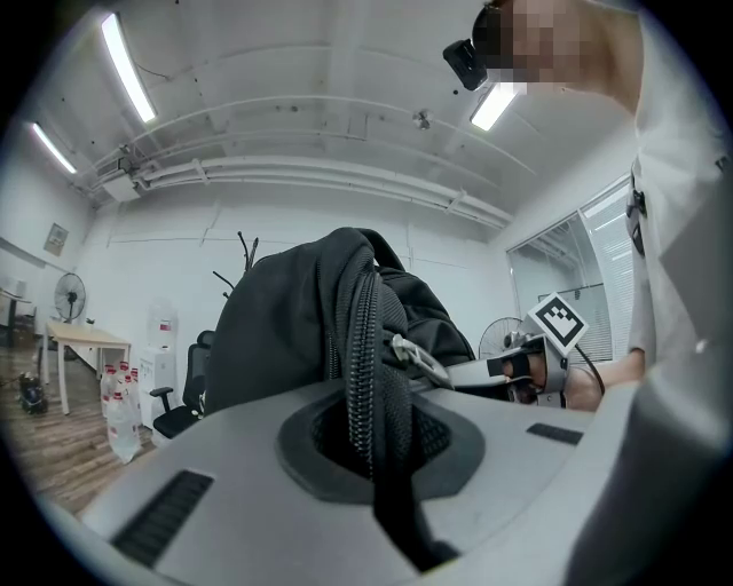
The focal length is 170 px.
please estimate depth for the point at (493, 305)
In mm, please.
2040 millimetres.

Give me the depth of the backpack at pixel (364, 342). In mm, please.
75 millimetres.

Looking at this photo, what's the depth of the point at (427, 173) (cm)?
212.3 centimetres.

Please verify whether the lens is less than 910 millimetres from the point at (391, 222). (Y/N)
N.

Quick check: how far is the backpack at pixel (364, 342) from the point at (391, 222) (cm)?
216.5 centimetres.

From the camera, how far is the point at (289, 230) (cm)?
174.2 centimetres.

